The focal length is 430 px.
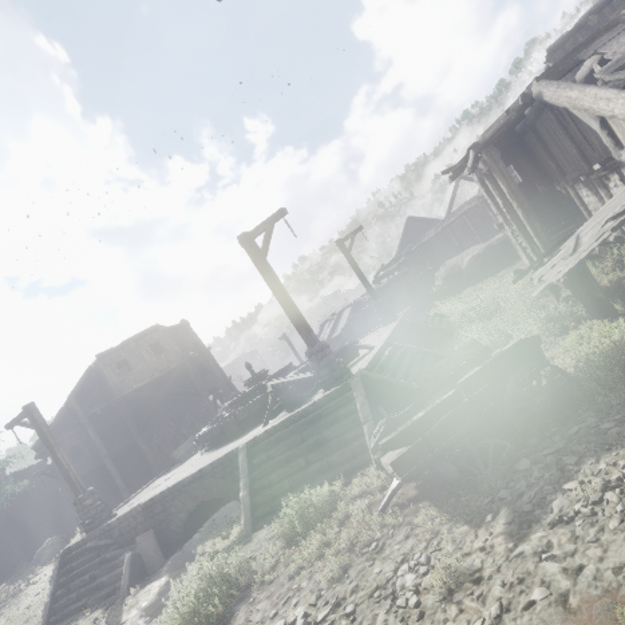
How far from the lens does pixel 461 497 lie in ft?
18.8

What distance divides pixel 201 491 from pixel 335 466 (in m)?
4.66

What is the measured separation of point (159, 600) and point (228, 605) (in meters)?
3.26

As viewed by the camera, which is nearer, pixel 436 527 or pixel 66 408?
pixel 436 527

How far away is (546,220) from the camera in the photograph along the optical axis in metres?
16.8

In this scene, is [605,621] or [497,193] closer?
[605,621]

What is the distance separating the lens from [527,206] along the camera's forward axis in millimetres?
12901

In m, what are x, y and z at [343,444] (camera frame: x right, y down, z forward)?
(0.72, 3.00, 9.70)

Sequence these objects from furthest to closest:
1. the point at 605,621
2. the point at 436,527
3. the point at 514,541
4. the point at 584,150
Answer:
the point at 584,150 > the point at 436,527 > the point at 514,541 > the point at 605,621

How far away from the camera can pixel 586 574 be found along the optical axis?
11.7 feet

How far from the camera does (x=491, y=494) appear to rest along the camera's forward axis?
5.48 metres

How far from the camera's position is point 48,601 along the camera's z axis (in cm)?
1319

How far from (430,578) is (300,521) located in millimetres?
3914

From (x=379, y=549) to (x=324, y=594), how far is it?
3.04ft

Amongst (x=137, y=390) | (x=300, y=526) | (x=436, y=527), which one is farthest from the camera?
(x=137, y=390)

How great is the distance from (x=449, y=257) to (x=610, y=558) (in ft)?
128

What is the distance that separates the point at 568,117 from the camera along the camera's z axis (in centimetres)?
1153

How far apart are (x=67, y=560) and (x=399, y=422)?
41.2ft

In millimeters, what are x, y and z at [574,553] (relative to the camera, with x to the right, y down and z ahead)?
(2412, 2209, 3850)

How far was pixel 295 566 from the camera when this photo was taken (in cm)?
690

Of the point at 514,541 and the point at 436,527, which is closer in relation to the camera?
the point at 514,541

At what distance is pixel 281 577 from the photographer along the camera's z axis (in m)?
6.86

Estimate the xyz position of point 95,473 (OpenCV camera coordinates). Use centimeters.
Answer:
(-1574, 1171, 3211)
